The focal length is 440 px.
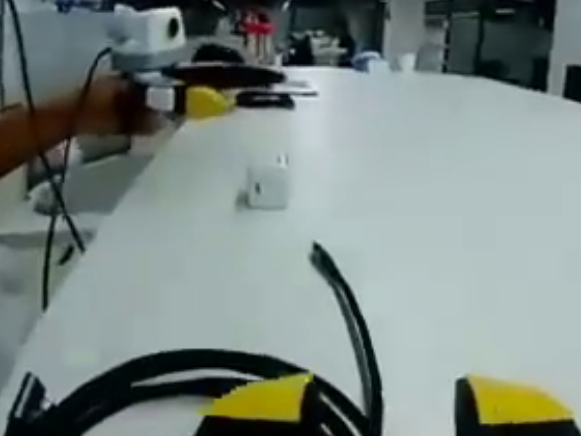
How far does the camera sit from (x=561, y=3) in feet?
9.336

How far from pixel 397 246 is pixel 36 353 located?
9.45 inches

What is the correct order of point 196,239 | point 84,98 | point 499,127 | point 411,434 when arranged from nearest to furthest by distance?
point 411,434 < point 196,239 < point 84,98 < point 499,127

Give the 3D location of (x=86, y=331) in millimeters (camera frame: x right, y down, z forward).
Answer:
(-111, 60, 210)

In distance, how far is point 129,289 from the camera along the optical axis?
0.816ft

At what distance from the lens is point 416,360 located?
19.0cm

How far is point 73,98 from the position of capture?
0.416 meters

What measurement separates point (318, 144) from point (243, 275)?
0.343m

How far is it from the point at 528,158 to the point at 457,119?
0.981 ft

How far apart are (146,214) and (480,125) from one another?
0.623m

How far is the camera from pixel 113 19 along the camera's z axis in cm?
40.7

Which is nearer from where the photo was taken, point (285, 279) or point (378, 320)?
point (378, 320)

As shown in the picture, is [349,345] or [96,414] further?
[349,345]

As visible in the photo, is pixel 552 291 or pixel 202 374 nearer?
pixel 202 374

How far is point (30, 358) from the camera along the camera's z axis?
185mm

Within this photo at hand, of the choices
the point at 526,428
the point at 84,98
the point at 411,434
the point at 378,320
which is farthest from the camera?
the point at 84,98

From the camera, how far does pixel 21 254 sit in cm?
49.5

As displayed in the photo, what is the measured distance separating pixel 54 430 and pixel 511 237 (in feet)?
1.049

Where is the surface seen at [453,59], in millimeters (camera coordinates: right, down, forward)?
(2489, -2508, 6200)

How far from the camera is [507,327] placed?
20.5 cm

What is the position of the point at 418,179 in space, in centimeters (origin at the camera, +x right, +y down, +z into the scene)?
(13.2, -4.0, 44.0)

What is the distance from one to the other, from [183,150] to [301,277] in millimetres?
338

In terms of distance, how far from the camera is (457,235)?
311 millimetres
